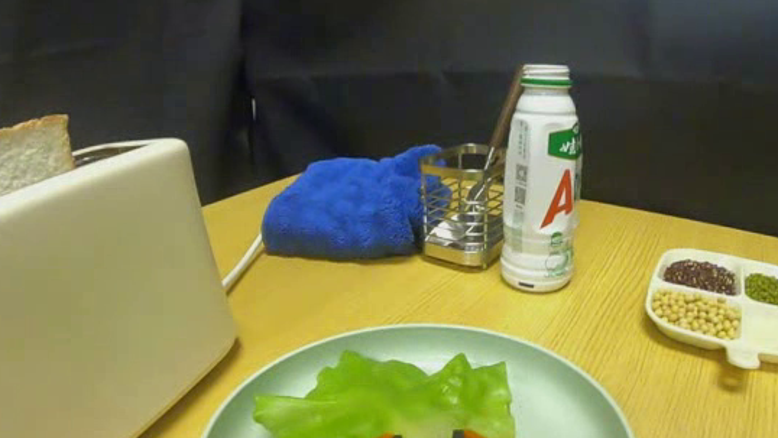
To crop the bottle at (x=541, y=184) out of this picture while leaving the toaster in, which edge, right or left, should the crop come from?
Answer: right
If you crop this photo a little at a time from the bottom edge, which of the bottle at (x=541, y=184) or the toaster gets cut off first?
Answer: the toaster
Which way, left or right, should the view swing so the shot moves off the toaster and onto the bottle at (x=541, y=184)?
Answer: right
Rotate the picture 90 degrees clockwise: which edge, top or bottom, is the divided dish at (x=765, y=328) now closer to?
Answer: bottom
